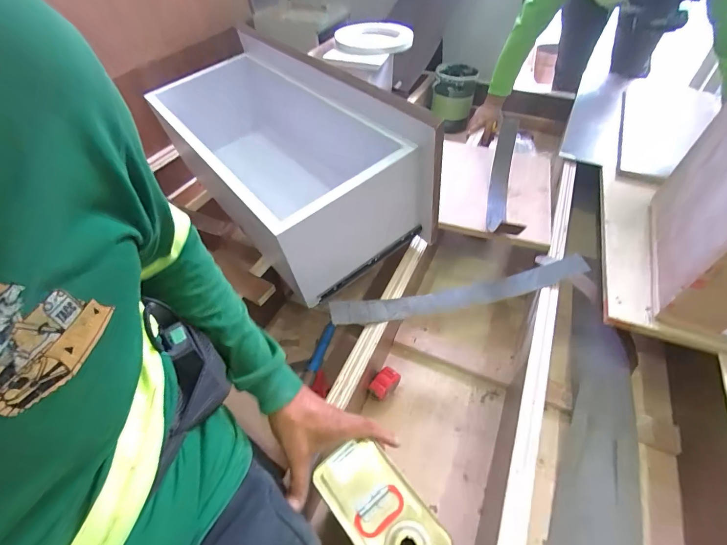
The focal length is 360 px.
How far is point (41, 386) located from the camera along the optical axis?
19.2cm

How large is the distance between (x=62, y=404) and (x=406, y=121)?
1.922 ft

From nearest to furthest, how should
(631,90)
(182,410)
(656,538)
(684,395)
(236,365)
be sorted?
(182,410)
(236,365)
(656,538)
(684,395)
(631,90)

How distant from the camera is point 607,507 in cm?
61.5

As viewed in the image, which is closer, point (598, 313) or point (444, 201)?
point (598, 313)

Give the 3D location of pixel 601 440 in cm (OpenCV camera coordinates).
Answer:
(43.9, 30.9, 65.7)

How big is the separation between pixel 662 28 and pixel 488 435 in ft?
4.112

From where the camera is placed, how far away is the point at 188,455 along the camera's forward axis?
33.7 cm

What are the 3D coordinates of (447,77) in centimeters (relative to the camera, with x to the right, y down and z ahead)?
(30.5, -70.5, 129.0)

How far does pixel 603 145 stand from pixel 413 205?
841mm

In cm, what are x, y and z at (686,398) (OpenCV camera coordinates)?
(60.0, 23.5, 66.3)

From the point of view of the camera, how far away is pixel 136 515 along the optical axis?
26.8 cm

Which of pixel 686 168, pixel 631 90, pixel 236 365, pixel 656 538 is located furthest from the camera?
pixel 631 90

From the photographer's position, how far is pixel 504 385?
747 mm

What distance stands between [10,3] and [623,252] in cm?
99.0

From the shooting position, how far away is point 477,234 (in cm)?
83.2

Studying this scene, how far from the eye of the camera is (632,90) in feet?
4.978

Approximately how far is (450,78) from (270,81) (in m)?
0.704

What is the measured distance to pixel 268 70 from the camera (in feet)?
2.905

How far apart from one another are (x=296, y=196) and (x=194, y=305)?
694mm

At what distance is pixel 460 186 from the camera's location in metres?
1.107

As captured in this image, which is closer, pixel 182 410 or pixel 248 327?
pixel 182 410

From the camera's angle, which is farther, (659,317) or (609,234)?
(609,234)
